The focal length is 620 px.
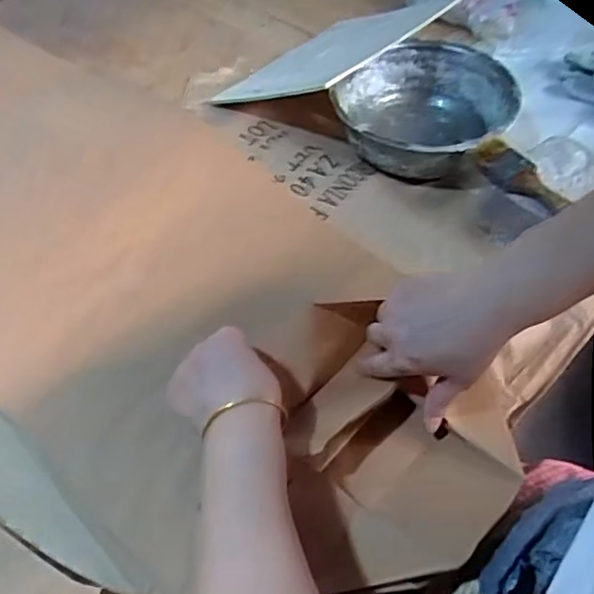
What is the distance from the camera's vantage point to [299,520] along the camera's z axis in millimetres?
454

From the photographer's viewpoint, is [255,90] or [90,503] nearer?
[90,503]

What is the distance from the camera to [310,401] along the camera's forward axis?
0.54m

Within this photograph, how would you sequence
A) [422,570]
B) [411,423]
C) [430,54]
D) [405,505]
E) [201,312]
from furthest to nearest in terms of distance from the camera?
[430,54]
[201,312]
[411,423]
[405,505]
[422,570]

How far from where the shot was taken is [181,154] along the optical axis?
0.74 meters

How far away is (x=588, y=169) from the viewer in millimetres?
659

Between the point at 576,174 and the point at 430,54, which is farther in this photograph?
the point at 430,54

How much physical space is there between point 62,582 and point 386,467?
253 mm

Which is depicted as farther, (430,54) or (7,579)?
(430,54)

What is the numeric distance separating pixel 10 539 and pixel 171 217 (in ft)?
1.12

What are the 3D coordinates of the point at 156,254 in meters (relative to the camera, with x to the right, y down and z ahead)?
(-0.144, -0.043, 0.634)

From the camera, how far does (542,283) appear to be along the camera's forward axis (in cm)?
43.7

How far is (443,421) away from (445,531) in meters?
0.09

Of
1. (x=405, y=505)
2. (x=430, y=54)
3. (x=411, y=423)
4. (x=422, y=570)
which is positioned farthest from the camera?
(x=430, y=54)

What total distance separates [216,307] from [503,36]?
0.59 m

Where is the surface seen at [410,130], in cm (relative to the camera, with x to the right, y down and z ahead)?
(13.8, -20.3, 75.4)

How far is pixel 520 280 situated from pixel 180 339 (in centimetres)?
30.6

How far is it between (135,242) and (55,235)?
82 mm

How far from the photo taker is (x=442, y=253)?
0.67 meters

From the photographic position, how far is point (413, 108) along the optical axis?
797 mm

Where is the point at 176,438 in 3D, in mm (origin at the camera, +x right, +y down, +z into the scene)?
(-96, 113, 495)

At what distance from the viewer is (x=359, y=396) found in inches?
19.73

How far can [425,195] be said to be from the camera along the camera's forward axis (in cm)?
72.1
